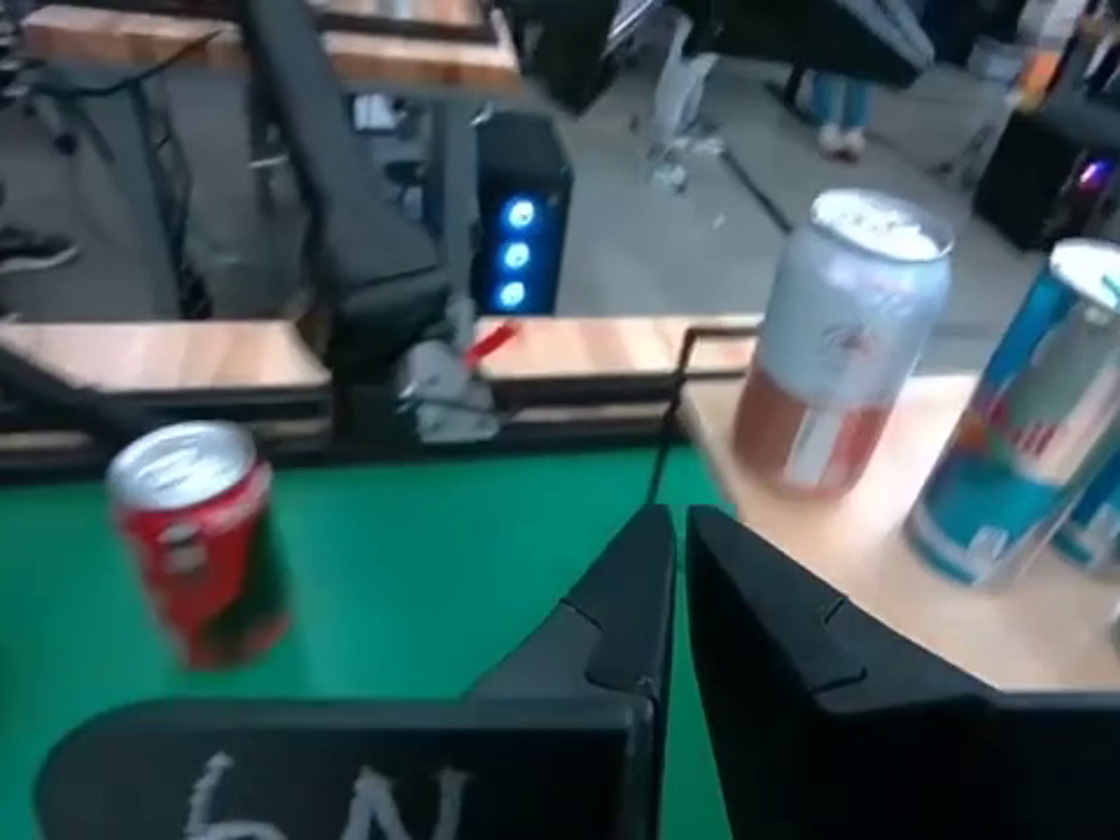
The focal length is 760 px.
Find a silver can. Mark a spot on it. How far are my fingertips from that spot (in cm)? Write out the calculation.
Where the fingertips would meet: pixel (694, 541), depth ≈ 10.9 cm
Silver can: pixel (862, 271), depth ≈ 28.3 cm
Forward = object depth - fingertip depth = 28.3 - 10.9 = 17.4 cm
Right of the fingertips ≈ 8.0 cm
Down from the fingertips ≈ -7.1 cm
Straight-line distance = √(forward² + right² + down²) = √(17.4² + 8.0² + (-7.1)²) = 20.4 cm
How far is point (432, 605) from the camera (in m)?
0.45
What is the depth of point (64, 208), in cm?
229.8
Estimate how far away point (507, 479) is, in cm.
53.6
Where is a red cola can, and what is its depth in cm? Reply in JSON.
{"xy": [187, 477], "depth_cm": 33.6}
